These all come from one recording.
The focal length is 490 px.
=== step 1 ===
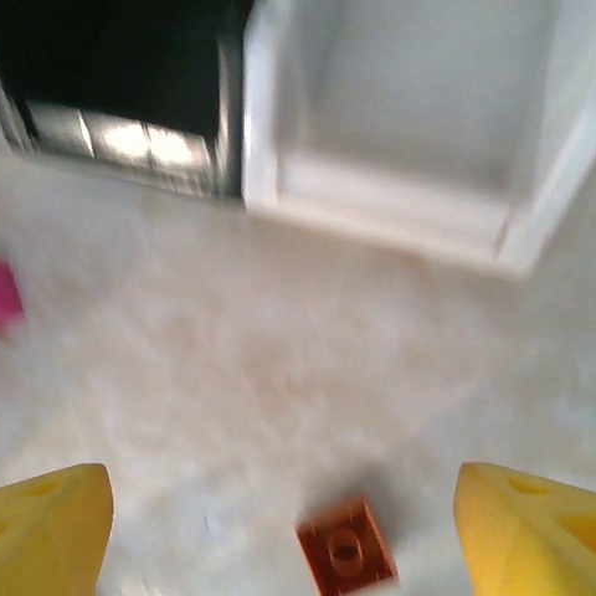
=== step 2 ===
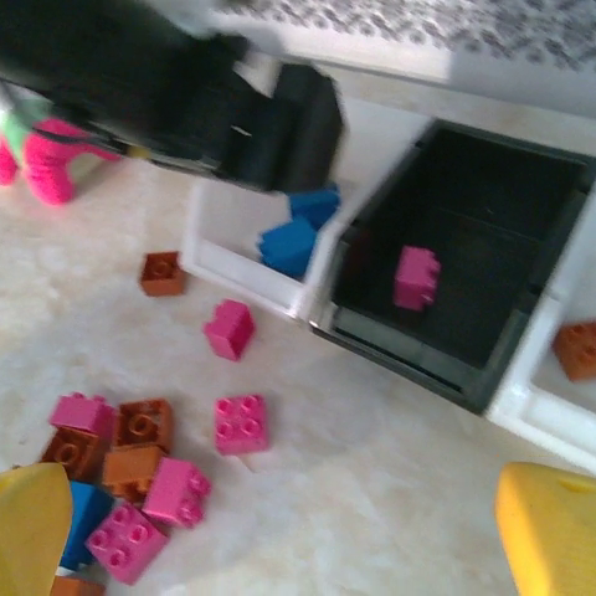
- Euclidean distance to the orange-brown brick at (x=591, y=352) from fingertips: 10.9 in.
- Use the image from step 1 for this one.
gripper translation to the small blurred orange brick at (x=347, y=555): 1.0 in to the right, 4.0 in down and 2.4 in forward.
